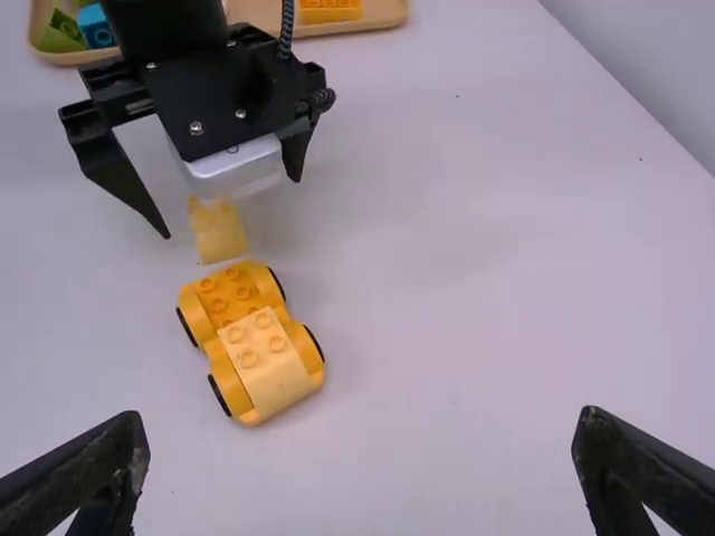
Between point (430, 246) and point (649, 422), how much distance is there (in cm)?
17.6

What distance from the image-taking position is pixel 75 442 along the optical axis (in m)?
0.076

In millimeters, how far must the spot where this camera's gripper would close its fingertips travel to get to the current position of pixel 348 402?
167

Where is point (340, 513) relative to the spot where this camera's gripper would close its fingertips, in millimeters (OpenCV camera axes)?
(-10, 90, 132)

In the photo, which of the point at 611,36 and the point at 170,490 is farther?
the point at 611,36

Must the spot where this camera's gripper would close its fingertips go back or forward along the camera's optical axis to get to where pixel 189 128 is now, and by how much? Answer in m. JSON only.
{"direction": "forward", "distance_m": 0.090}

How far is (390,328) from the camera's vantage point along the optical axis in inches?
11.19

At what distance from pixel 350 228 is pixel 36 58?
0.346 m

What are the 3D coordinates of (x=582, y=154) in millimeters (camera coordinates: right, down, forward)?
(199, -106, 387)

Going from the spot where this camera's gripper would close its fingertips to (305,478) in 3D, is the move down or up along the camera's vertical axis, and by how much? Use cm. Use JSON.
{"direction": "down", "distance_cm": 7.5}

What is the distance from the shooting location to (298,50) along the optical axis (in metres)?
0.437

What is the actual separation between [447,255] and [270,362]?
0.154 m

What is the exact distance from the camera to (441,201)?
0.345 meters

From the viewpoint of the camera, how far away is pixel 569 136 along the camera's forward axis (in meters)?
0.399

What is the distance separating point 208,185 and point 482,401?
195 mm

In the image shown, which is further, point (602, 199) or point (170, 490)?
point (602, 199)

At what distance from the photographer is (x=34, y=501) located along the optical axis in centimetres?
6.4

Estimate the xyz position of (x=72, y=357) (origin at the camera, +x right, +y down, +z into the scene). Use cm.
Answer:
(-17.2, 5.1, 26.0)

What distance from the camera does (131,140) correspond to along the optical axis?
1.172 ft

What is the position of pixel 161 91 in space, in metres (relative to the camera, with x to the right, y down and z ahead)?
(-0.088, -0.081, 0.193)

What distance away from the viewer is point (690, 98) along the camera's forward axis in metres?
0.412

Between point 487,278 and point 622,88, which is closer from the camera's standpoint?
point 487,278

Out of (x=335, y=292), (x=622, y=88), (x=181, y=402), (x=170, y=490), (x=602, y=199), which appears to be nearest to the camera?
(x=170, y=490)

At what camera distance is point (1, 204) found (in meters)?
0.315

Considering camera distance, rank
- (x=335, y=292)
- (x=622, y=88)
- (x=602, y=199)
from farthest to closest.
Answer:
(x=622, y=88), (x=602, y=199), (x=335, y=292)

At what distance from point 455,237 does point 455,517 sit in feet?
0.607
